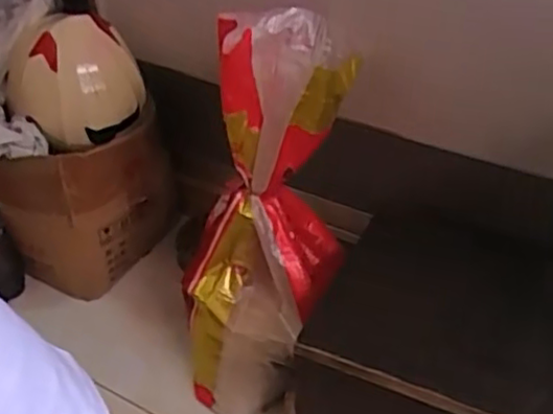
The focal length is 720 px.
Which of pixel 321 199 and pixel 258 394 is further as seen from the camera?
pixel 321 199

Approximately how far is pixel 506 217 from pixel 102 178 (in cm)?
68.6

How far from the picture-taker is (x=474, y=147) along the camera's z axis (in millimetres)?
1133

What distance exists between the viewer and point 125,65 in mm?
1266

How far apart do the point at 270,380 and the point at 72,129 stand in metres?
0.548

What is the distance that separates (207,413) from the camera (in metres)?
1.183

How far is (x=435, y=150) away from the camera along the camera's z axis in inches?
46.00

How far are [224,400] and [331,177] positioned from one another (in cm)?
43.9

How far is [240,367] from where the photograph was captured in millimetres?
1135

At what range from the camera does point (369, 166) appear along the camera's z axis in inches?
49.55

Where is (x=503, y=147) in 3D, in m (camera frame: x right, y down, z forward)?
(0.350, -0.091, 1.110)

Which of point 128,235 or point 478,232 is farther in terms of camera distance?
point 128,235

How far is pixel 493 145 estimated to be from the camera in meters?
1.118

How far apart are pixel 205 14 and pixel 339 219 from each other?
1.536 ft

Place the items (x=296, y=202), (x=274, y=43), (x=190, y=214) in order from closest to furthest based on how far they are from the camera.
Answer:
1. (x=274, y=43)
2. (x=296, y=202)
3. (x=190, y=214)

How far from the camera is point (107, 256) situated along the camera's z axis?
1371 mm

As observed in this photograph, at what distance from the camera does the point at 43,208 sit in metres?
1.264

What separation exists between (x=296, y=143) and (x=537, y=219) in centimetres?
41.9

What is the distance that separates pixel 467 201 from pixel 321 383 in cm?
39.0

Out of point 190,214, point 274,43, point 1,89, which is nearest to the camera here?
point 274,43

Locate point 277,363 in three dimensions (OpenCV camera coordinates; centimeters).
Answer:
(0.2, 24.1, 110.6)

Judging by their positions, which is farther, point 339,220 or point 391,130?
point 339,220

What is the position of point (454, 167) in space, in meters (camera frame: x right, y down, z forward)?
(0.289, -0.064, 1.169)
